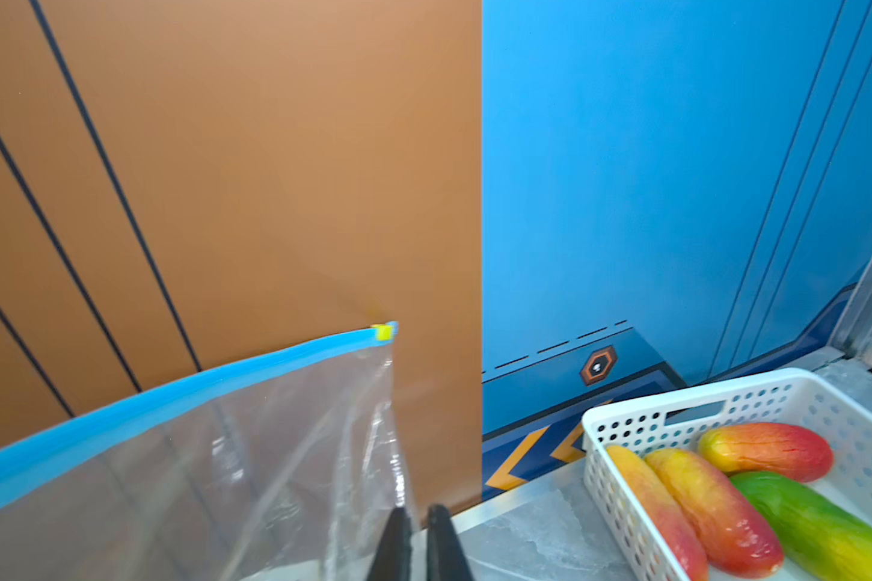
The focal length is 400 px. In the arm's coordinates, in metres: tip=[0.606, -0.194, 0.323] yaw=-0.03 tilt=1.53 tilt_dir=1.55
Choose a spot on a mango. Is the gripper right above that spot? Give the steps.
Mango: pixel (735, 534)
Going straight down, the gripper lands at: (421, 526)
Error right in the image: about 0.246 m
Error up in the image: about 0.145 m
Image right, in the arm's axes = (cos(yaw), sin(yaw)) = (cos(-0.03), sin(-0.03)) = (1.000, -0.030)
Image up, in the arm's axes = (-sin(yaw), cos(yaw)) = (0.030, 1.000)
Move = error right * image right + error up * image up = 0.246 * (1.000, -0.030) + 0.145 * (0.030, 1.000) = (0.250, 0.138) m
New position = tip + move = (0.606, -0.194) + (0.250, 0.138) = (0.856, -0.056) m
Distance to move = sqrt(0.250^2 + 0.138^2) = 0.286 m
Lined up (within 0.02 m)? 0.286 >= 0.02, so no
